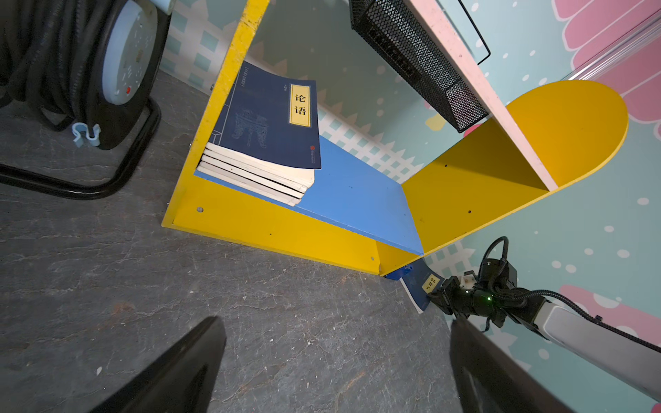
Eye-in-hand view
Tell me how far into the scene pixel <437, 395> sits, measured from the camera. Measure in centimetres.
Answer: 53.6
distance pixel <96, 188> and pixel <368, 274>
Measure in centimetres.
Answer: 53.5
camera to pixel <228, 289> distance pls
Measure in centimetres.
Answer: 36.1
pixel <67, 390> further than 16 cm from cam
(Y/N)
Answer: Y
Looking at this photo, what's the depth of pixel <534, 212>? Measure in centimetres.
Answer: 66.3
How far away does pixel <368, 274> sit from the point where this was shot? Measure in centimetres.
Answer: 59.5
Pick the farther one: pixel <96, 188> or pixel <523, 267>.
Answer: pixel <523, 267>
